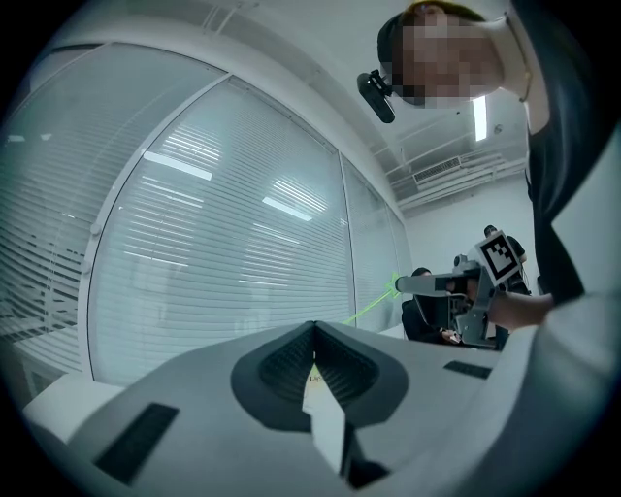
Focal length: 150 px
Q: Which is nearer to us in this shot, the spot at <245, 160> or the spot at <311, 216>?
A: The spot at <245, 160>.
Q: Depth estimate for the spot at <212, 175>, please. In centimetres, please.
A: Approximately 43.9 centimeters.
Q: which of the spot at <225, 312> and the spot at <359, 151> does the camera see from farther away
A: The spot at <359, 151>.
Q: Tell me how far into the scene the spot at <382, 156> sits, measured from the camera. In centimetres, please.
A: Approximately 239.1 centimeters.
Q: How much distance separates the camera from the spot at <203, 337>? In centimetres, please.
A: Approximately 32.5 centimeters.
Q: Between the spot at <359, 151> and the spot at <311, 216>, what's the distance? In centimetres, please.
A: Approximately 170.1 centimeters.
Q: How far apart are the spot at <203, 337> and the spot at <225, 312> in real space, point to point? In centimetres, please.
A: Approximately 10.1 centimeters.
